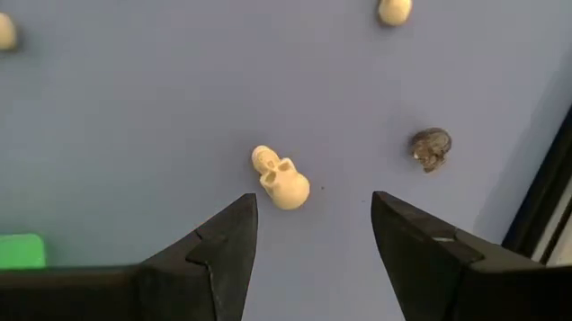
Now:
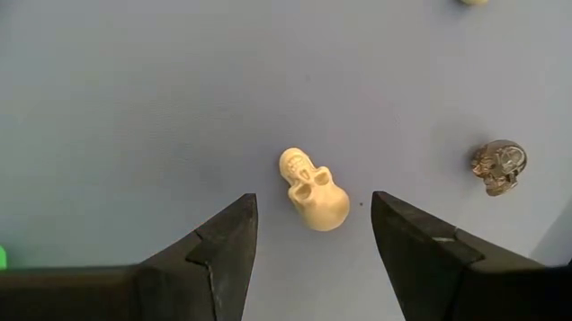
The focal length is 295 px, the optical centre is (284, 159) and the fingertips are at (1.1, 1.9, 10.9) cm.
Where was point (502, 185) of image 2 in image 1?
[433, 163]
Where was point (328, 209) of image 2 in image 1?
[291, 191]
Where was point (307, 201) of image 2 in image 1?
[273, 185]
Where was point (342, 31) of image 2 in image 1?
[291, 52]
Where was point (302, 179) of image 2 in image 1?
[269, 168]
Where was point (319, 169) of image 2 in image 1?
[283, 159]
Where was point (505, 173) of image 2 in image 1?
[435, 153]
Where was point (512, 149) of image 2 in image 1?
[438, 134]
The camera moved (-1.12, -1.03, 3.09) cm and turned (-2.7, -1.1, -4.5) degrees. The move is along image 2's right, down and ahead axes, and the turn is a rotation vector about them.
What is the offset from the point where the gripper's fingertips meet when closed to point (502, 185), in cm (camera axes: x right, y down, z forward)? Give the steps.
Same point in image 1: (433, 163)
Lens distortion: small
Corrected for the turn = (433, 163) rotated by (2.7, 1.1, 4.5) degrees = (440, 161)
Disparity in x = 440 - 502 = -62 px
Pixels from centre = 440 - 284 = 156 px
Depth = (focal length * move right - pixels from centre * move ahead) / disparity = (295 * (-1.12) - 156 * 3.09) / (-62) = (-330.4 - 482.04) / (-62) = -812.44 / (-62) = 13.1 cm
Right of the camera = (x - centre x) * depth / focal length = (502 - 284) * 13.1 / 295 = 9.7 cm
Down from the camera = (y - centre y) * depth / focal length = (185 - 159) * 13.1 / 295 = 1.2 cm
From the fingertips = (right, down, depth) - fingertips = (9.7, 1.2, 13.1) - (1.1, 1.9, 10.9) = (8.6, -0.7, 2.2) cm
Between the fingers? no
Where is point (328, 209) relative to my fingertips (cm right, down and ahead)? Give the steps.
Same point in image 1: (291, 191)
Lens distortion: small
Corrected for the turn = (291, 191) rotated by (2.7, 1.1, 4.5) degrees = (295, 178)
Disparity in x = 295 - 328 = -33 px
Pixels from centre = 295 - 284 = 11 px
Depth = (focal length * move right - pixels from centre * move ahead) / disparity = (295 * (-1.12) - 11 * 3.09) / (-33) = (-330.4 - 33.99) / (-33) = -364.39 / (-33) = 11.0 cm
Right of the camera = (x - centre x) * depth / focal length = (328 - 284) * 11.0 / 295 = 1.6 cm
Down from the camera = (y - centre y) * depth / focal length = (209 - 159) * 11.0 / 295 = 1.9 cm
From the fingertips = (right, down, depth) - fingertips = (1.6, 1.9, 11.0) - (1.1, 1.9, 10.9) = (0.5, 0.0, 0.1) cm
Between the fingers? yes
